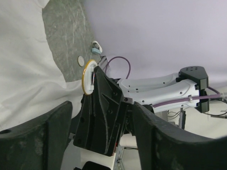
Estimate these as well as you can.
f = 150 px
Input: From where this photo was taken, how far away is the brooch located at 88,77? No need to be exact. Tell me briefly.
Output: Approximately 18 centimeters.
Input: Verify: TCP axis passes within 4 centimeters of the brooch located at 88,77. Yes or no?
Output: Yes
